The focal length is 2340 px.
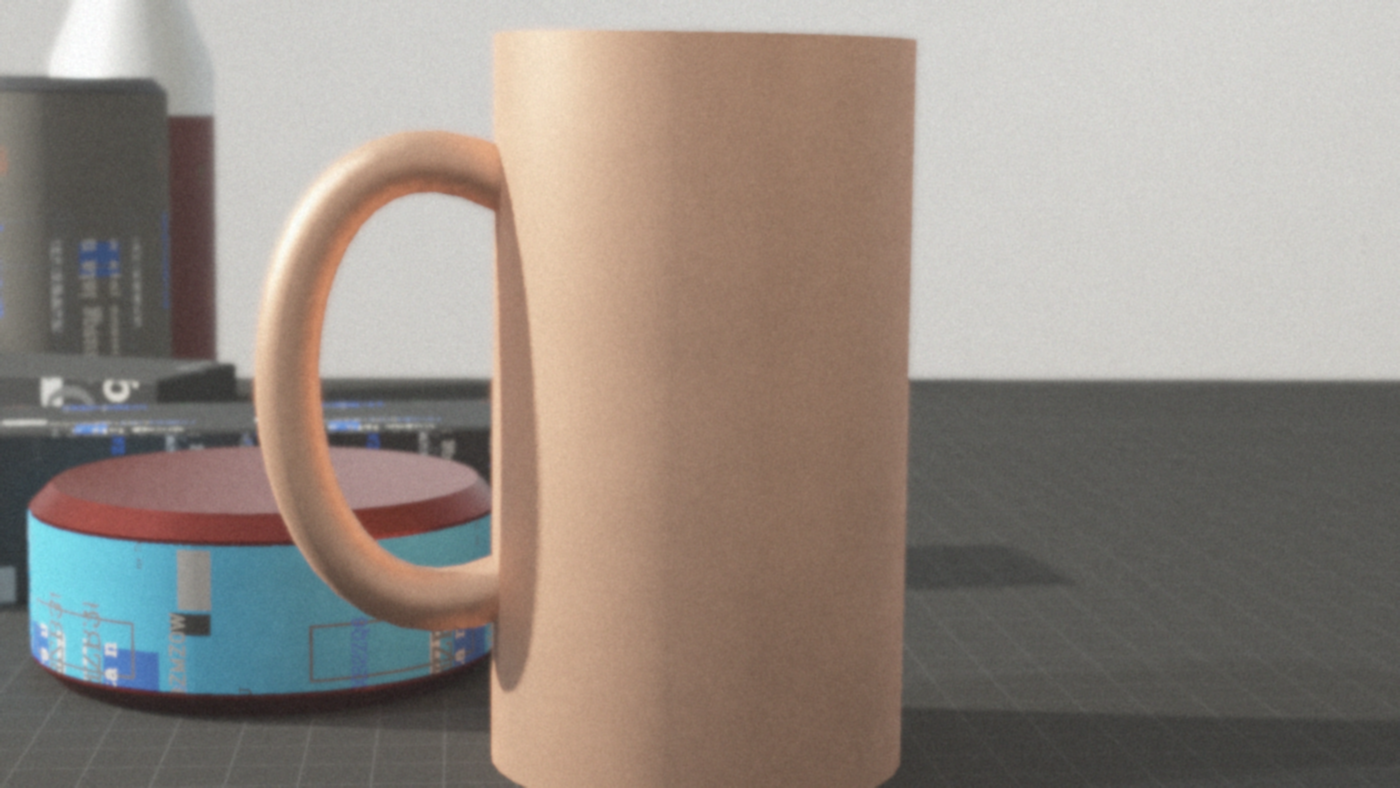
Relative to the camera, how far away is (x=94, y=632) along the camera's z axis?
399 millimetres

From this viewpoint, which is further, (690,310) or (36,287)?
(36,287)

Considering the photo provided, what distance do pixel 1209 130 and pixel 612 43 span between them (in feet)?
7.980

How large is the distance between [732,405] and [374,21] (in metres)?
2.822

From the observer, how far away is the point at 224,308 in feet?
10.576

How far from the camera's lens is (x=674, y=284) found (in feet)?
1.106

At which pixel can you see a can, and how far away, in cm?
(233, 587), 39.1 cm

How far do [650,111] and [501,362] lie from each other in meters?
0.049

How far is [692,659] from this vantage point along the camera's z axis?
0.344 metres

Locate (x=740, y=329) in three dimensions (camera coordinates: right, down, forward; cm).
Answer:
(0.6, -0.9, 33.8)

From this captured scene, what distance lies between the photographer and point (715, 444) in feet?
1.115

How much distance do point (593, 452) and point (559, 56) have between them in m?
0.058

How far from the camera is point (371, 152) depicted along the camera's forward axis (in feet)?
1.160

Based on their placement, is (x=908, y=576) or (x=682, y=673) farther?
(x=908, y=576)

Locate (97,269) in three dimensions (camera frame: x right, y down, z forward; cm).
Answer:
(-17.5, -3.6, 68.0)

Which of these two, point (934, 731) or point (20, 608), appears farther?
point (20, 608)

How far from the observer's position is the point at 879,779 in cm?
36.3

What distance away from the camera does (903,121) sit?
0.353 meters
